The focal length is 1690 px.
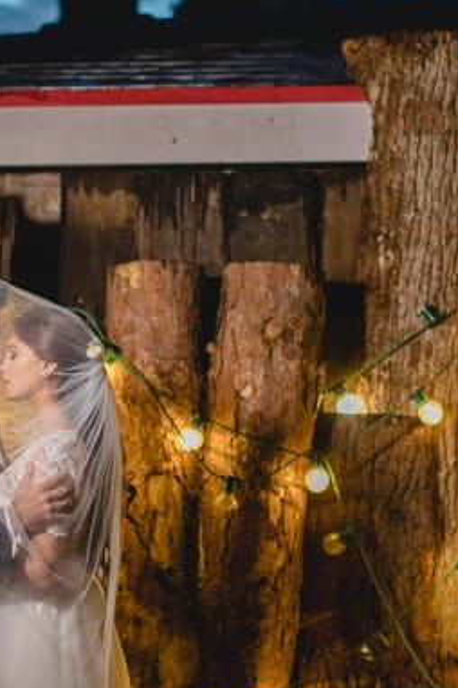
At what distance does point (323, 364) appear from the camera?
17.7 ft

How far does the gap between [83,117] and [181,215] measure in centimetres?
48

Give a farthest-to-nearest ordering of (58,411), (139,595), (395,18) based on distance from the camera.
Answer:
(395,18), (139,595), (58,411)

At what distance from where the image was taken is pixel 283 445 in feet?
17.2

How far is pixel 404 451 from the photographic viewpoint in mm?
5358

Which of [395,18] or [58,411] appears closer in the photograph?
[58,411]

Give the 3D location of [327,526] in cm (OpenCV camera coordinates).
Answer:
(31, 58, 537)

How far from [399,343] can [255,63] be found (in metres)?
1.64

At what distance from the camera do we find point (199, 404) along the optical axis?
5336mm

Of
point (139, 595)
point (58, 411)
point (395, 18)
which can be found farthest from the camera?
point (395, 18)

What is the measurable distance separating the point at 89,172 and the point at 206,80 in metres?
0.77

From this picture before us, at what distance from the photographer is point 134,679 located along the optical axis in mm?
5119

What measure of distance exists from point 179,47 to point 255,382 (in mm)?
2276

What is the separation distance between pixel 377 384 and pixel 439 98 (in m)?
0.96

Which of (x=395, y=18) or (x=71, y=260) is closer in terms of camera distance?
(x=71, y=260)

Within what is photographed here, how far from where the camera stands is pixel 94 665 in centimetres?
435

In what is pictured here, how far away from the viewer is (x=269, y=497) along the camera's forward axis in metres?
5.20

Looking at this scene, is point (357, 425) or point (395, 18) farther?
point (395, 18)

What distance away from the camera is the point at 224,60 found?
6.69 meters

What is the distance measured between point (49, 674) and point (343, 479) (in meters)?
1.43

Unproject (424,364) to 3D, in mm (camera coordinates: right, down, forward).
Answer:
(629, 66, 5464)

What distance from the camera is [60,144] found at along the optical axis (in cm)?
585

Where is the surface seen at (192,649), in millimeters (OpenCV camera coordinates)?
(-113, 926, 5161)
